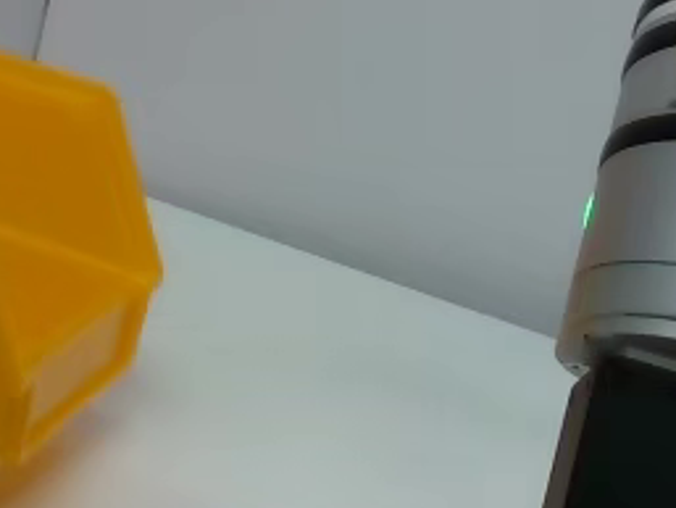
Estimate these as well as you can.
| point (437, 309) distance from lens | 85.4 cm. |
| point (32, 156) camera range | 57.4 cm. |
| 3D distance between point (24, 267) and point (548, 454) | 24.4 cm. |
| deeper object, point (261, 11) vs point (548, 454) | Point (261, 11). |
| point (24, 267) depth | 58.1 cm. |
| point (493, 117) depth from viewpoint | 88.6 cm. |
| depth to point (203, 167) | 92.0 cm. |
